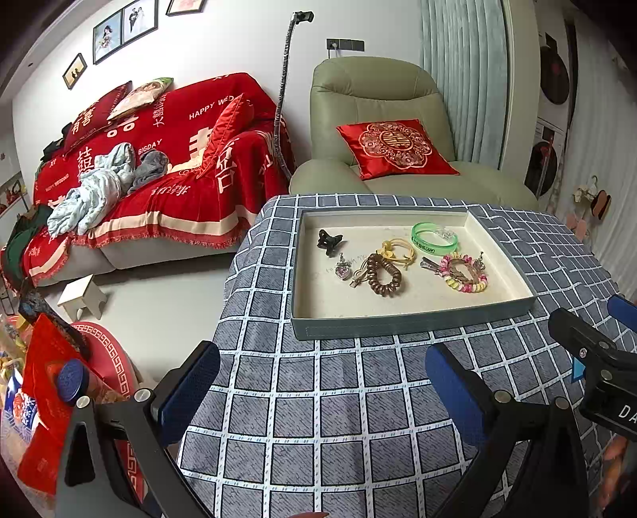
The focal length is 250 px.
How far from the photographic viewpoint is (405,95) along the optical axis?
0.997 metres

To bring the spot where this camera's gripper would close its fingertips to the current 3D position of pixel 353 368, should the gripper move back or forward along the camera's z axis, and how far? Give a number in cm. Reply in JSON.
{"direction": "forward", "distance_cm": 8.0}

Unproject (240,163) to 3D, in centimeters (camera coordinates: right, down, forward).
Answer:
(-27.9, -37.6, 75.7)

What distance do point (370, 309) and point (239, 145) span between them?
74.9 cm

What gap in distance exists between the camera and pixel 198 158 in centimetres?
114.7

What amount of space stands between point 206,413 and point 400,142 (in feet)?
3.407

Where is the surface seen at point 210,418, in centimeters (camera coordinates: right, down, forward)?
(-9.7, 12.8, 17.1)

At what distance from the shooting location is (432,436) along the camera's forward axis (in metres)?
0.153

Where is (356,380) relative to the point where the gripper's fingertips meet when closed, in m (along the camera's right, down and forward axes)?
(0.031, 0.060, 0.071)

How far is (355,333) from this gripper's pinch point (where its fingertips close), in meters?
0.105

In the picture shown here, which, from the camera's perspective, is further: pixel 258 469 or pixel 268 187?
pixel 268 187

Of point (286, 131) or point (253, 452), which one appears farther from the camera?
point (286, 131)

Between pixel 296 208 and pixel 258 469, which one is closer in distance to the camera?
pixel 258 469

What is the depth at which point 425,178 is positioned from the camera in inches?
31.20

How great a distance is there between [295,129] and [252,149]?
83.6cm

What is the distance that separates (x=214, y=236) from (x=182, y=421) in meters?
0.922

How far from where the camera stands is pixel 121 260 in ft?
3.156

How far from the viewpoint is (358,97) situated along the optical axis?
1.005m

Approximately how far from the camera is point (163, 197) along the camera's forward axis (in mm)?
840

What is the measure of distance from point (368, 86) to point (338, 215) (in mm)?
1066

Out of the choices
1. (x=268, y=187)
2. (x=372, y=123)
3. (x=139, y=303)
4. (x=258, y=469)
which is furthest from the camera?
(x=139, y=303)

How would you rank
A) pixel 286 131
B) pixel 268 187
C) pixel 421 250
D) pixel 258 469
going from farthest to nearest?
1. pixel 286 131
2. pixel 268 187
3. pixel 421 250
4. pixel 258 469

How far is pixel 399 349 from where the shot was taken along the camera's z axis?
8.71 inches

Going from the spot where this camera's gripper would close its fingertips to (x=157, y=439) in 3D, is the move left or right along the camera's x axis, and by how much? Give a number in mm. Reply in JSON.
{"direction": "left", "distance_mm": 44}

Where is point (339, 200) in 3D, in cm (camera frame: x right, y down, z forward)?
(3.5, -14.2, 46.8)

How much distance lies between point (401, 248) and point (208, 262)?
1141 millimetres

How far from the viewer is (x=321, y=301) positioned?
270 millimetres
